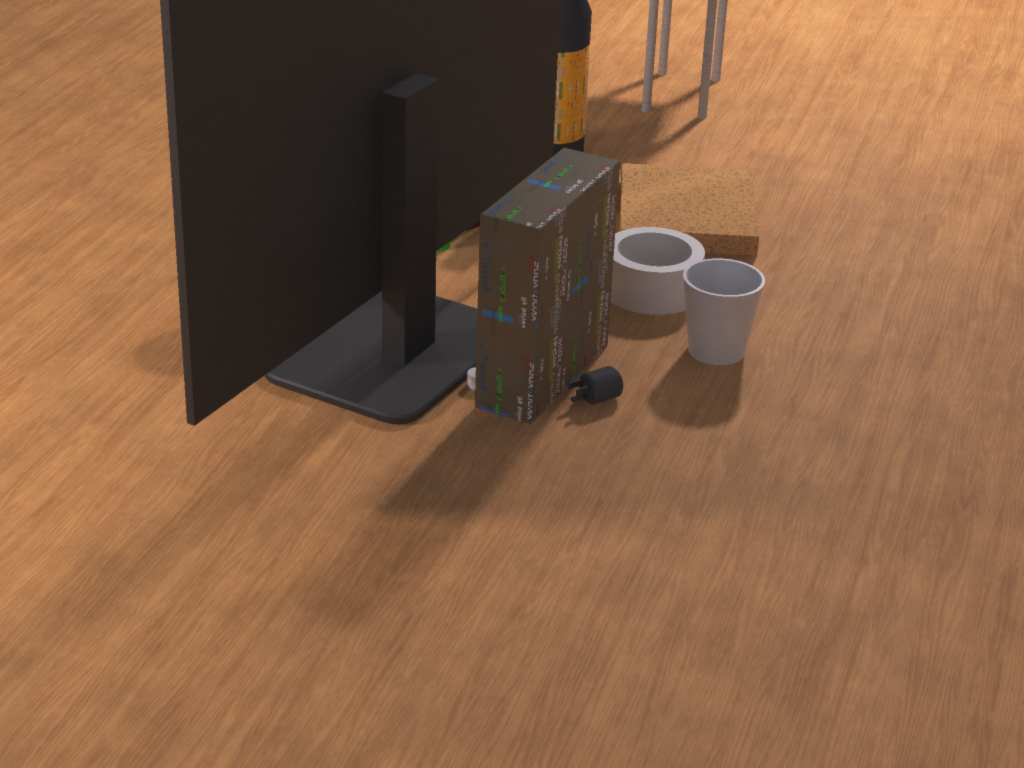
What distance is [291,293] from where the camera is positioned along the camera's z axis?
5.349 feet

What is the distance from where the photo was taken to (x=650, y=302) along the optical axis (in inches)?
75.22

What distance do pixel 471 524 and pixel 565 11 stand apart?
73.8 cm

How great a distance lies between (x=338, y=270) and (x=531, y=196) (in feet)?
0.602

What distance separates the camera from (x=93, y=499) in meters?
1.605

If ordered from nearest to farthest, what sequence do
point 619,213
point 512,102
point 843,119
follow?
1. point 512,102
2. point 619,213
3. point 843,119

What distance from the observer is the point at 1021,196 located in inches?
86.23

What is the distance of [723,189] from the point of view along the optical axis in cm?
212.3

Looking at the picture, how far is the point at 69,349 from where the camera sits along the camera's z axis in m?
1.818

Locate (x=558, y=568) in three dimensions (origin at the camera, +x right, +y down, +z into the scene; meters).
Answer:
(0.038, 0.150, 1.543)

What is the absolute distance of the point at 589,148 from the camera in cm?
226.6

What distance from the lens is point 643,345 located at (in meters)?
1.862

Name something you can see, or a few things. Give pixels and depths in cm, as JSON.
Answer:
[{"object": "monitor", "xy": [342, 185], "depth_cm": 165.4}]

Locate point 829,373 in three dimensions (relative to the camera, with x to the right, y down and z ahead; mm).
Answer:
(305, -10, 1828)

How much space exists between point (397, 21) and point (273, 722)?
633 mm

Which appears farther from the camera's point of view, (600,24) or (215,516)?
(600,24)

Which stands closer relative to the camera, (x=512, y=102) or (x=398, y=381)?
(x=398, y=381)

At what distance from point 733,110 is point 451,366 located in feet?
2.459
